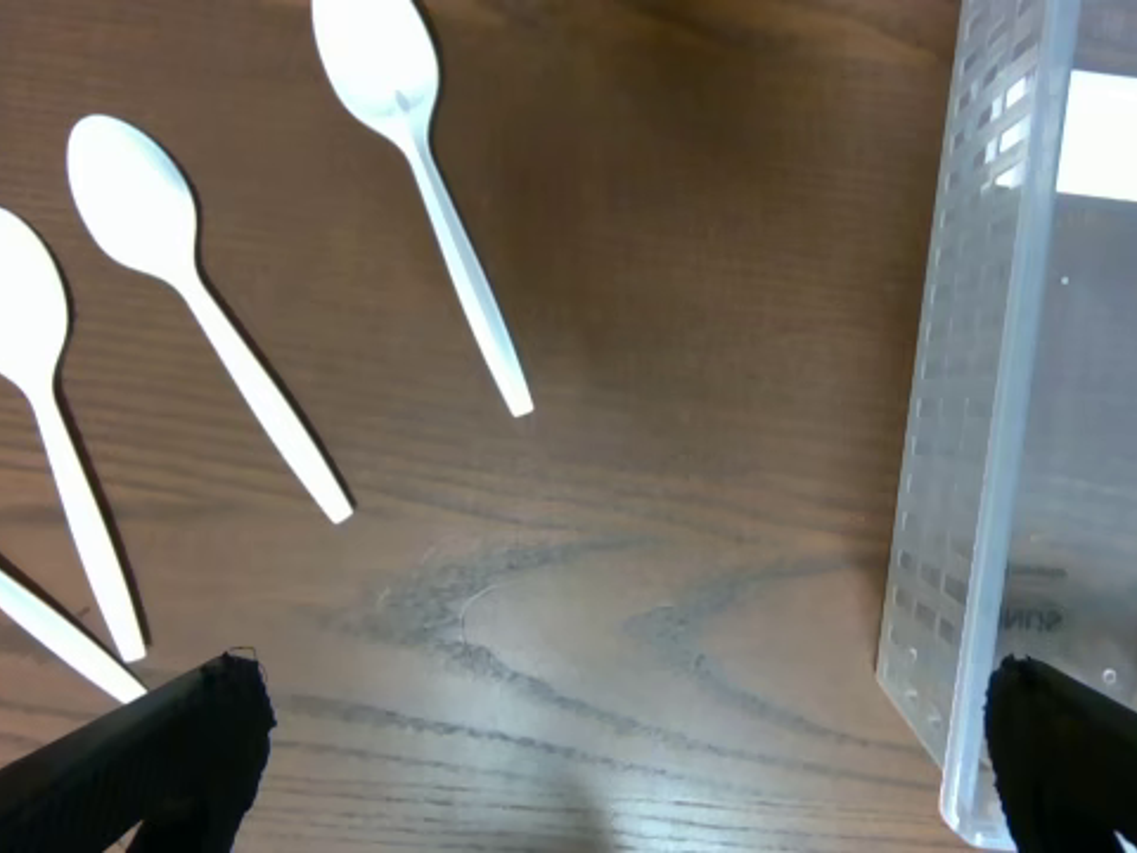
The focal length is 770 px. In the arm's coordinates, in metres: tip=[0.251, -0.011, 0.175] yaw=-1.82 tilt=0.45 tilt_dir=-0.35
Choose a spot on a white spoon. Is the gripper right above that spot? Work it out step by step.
White spoon: pixel (10, 292)
Going straight down, the gripper lands at: (589, 514)
Error right in the image ~ -0.206 m
Error up in the image ~ 0.076 m
Image right, in the arm's axes = (cos(yaw), sin(yaw)) = (cos(-1.82), sin(-1.82)) = (-0.247, -0.969)
Image up, in the arm's axes = (-sin(yaw), cos(yaw)) = (0.969, -0.247)
Move = error right * image right + error up * image up = -0.206 * (-0.247, -0.969) + 0.076 * (0.969, -0.247) = (0.125, 0.181) m
New position = tip + move = (0.251, -0.011) + (0.125, 0.181) = (0.376, 0.170) m
Distance to move = sqrt(0.125**2 + 0.181**2) = 0.220 m
Lined up (within 0.02 m)? 0.220 >= 0.02, so no
